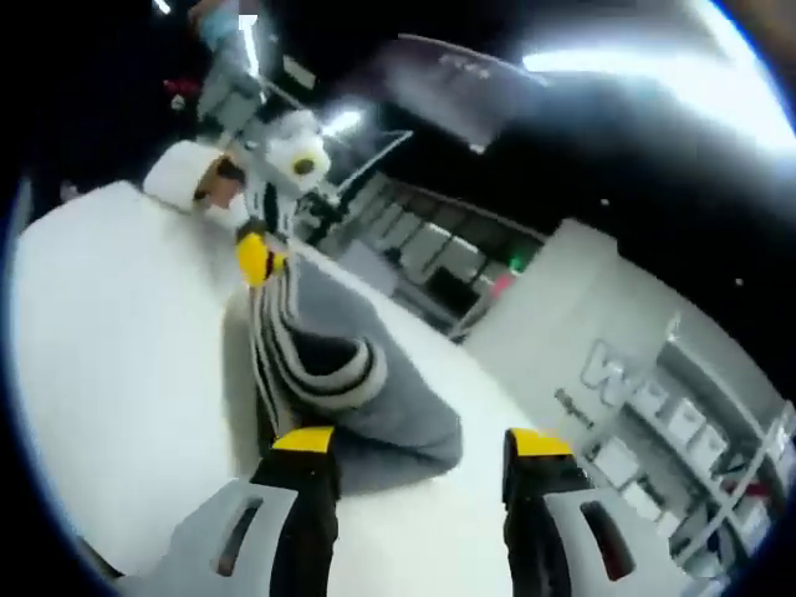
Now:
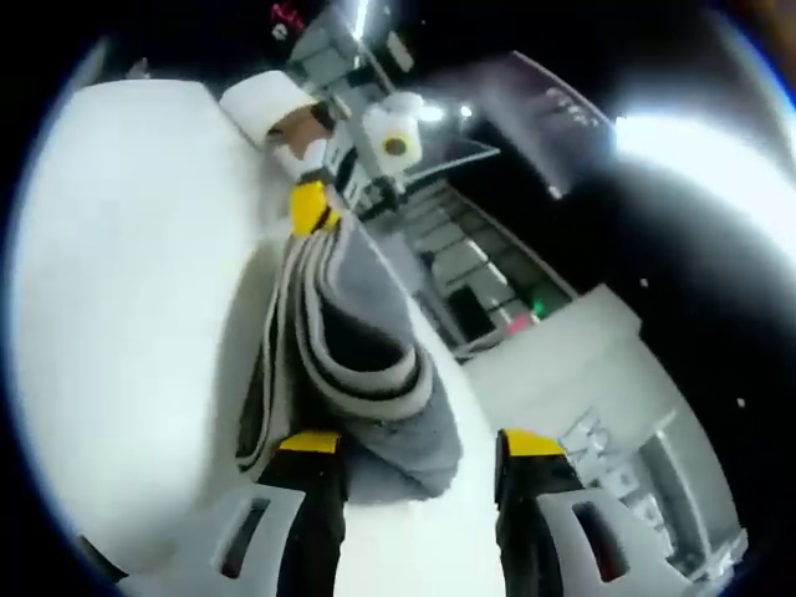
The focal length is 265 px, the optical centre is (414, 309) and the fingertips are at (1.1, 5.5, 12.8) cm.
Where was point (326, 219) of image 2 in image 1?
[272, 264]
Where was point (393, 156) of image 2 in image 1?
[306, 175]
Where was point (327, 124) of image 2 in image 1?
[238, 177]
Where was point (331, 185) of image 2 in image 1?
[265, 232]
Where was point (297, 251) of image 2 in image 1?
[259, 300]
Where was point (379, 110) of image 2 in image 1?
[278, 140]
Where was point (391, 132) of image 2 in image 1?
[295, 156]
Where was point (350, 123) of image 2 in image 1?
[257, 165]
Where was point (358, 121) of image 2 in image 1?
[263, 159]
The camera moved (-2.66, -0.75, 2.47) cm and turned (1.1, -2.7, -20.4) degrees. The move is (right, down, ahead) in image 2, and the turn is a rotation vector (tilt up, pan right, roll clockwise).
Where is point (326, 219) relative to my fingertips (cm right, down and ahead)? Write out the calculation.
In image 1: (272, 264)
Lens distortion: too large to triangulate
Depth by eye ≈ 18.9 cm
Right of the camera ≈ -6.8 cm
Down from the camera ≈ -7.0 cm
Offset = (right, down, depth) − fingertips = (-6.8, -7.0, 18.9) − (1.1, 5.5, 12.8) = (-7.9, -12.5, 6.1) cm
Would closing now pinch that exact spot? no
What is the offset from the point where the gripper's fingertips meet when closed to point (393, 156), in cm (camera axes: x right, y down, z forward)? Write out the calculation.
In image 1: (306, 175)
Lens distortion: too large to triangulate
Depth by eye ≈ 23.7 cm
Right of the camera ≈ -2.1 cm
Down from the camera ≈ -15.7 cm
Offset = (right, down, depth) − fingertips = (-2.1, -15.7, 23.7) − (1.1, 5.5, 12.8) = (-3.2, -21.2, 10.9) cm
Would closing now pinch that exact spot? no
